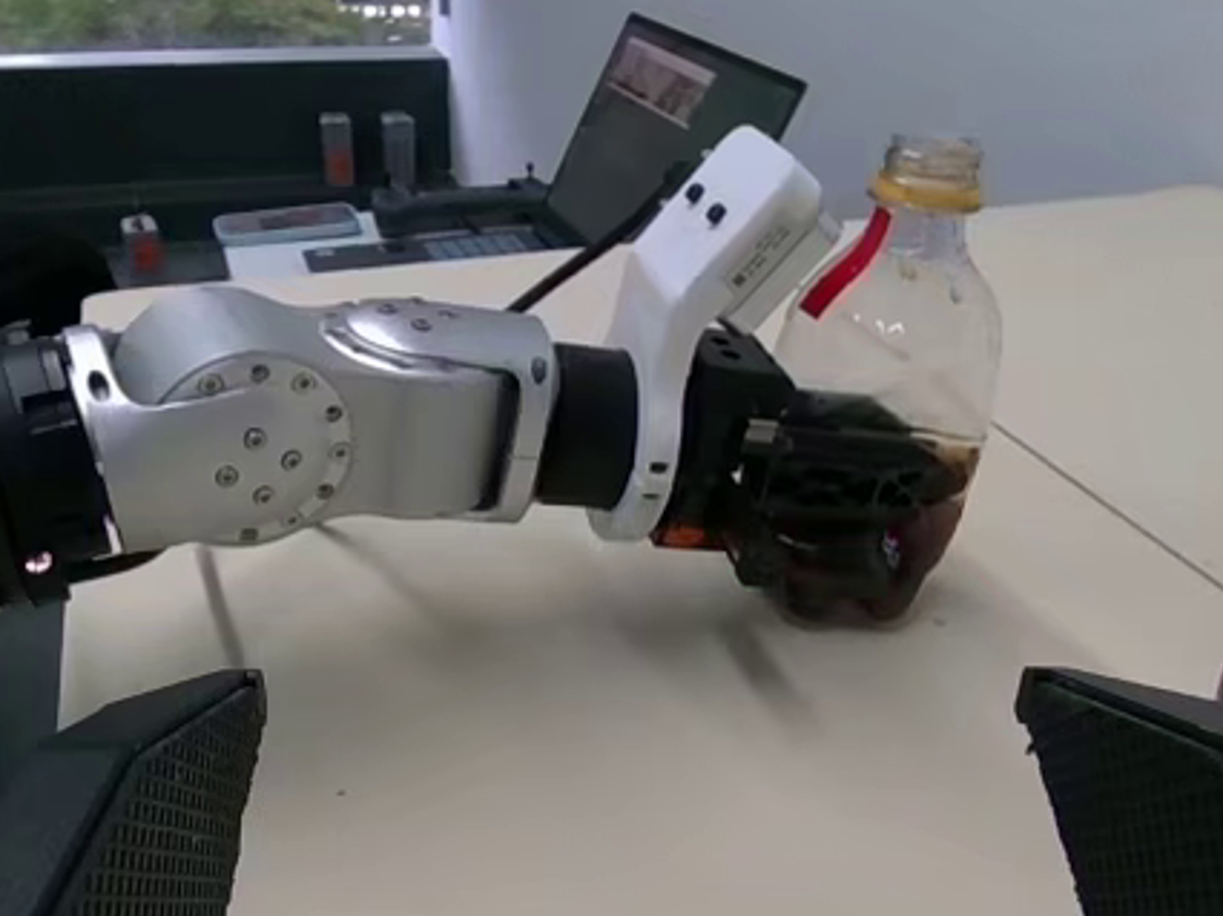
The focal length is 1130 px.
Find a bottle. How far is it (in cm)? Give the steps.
Position in the image: (891, 346)
Edge pixels: (886, 622), (892, 145)
Span in the image = √((892 - 886)² + (622 - 145)²) = 477 px
True span ≈ 15.3 cm
Distance = focal length · true span / span in the image = 1130 · 15.3 / 477 = 36.2 cm
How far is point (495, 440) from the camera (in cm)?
31.9
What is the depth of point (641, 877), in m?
0.300
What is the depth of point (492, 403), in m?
0.310
